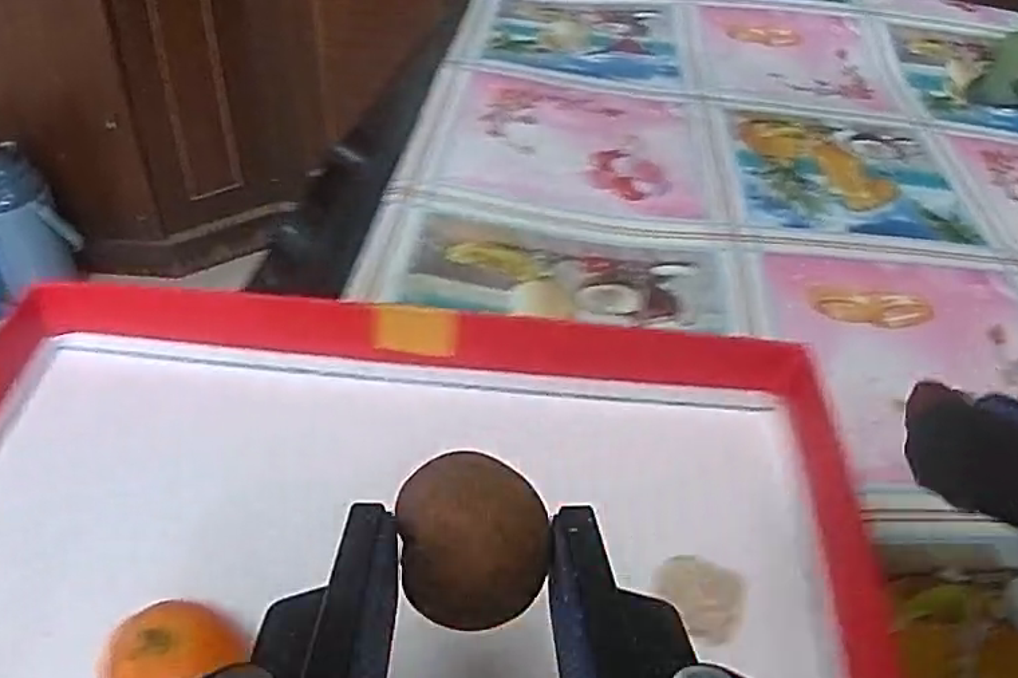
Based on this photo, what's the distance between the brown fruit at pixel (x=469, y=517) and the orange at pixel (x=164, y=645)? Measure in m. approx 0.088 meters
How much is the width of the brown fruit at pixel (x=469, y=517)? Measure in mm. Close to 21 millimeters.
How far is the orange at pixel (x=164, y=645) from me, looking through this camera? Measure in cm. I'd estimate 15.5 centimeters.
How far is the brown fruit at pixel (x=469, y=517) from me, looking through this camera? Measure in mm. 111 millimeters.
